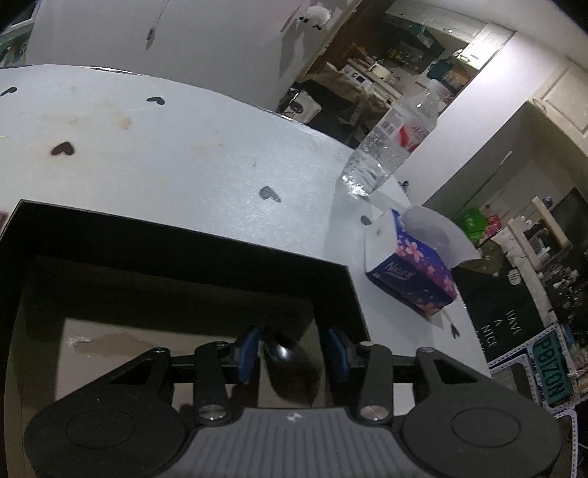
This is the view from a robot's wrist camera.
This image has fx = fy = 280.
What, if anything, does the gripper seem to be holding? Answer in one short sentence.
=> It does not appear to be holding anything, though a dark, shiny object is visible in the box beyond the fingers.
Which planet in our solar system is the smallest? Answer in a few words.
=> Mercury.
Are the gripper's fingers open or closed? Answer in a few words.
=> They are open.
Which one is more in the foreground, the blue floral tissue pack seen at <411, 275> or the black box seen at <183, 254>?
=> the black box
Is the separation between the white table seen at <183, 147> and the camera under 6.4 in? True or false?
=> false
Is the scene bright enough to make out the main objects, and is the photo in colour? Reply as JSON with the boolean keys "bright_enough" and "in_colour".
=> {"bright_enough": true, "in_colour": true}
